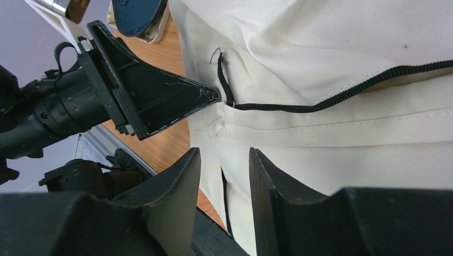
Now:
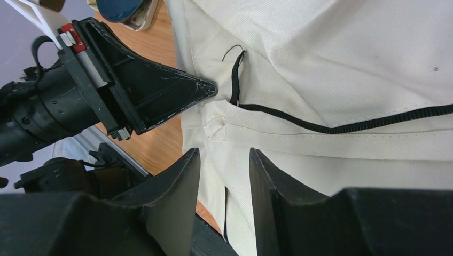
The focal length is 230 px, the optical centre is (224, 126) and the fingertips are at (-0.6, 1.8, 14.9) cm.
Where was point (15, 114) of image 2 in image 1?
[36, 109]
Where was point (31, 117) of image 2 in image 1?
[49, 112]
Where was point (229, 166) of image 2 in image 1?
[231, 163]
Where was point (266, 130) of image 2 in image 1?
[260, 127]
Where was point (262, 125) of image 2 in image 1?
[256, 122]
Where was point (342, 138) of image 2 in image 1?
[331, 128]
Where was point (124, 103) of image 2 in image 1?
[127, 107]
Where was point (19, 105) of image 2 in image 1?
[40, 101]
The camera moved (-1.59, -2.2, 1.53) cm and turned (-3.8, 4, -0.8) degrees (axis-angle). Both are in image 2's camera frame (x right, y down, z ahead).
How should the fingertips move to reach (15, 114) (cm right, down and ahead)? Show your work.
Match in image 1: (36, 109)
Lens distortion: small
With the camera's turn undone = (36, 109) rotated by (3.8, -4, 0.8) degrees = (6, 89)
Parallax in y = 89 - 114 = -25 px
Pixels from centre = 89 - 126 = -37 px
Depth = (focal length * move down - pixels from centre * move ahead) / parallax = (230 * (-2.2) - (-37) * 1.53) / (-25) = (-506 - (-56.61)) / (-25) = -449.39 / (-25) = 18.0 cm
Right of the camera = (x - centre x) * depth / focal length = (15 - 224) * 18.0 / 230 = -16.4 cm
Down from the camera = (y - centre y) * depth / focal length = (114 - 126) * 18.0 / 230 = -0.9 cm
From the fingertips = (right, down, depth) - fingertips = (-16.4, -0.9, 18.0) - (-0.6, 1.8, 14.9) = (-15.8, -2.7, 3.1) cm
Between the fingers? no
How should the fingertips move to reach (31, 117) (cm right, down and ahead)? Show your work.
Match in image 1: (49, 112)
Lens distortion: small
With the camera's turn undone = (49, 112) rotated by (3.8, -4, 0.8) degrees = (21, 93)
Parallax in y = 93 - 117 = -24 px
Pixels from centre = 93 - 126 = -33 px
Depth = (focal length * move down - pixels from centre * move ahead) / parallax = (230 * (-2.2) - (-33) * 1.53) / (-24) = (-506 - (-50.49)) / (-24) = -455.51 / (-24) = 19.0 cm
Right of the camera: about -16.1 cm
Down from the camera: about -0.8 cm
From the fingertips = (right, down, depth) - fingertips = (-16.1, -0.8, 19.0) - (-0.6, 1.8, 14.9) = (-15.5, -2.6, 4.1) cm
Between the fingers? no
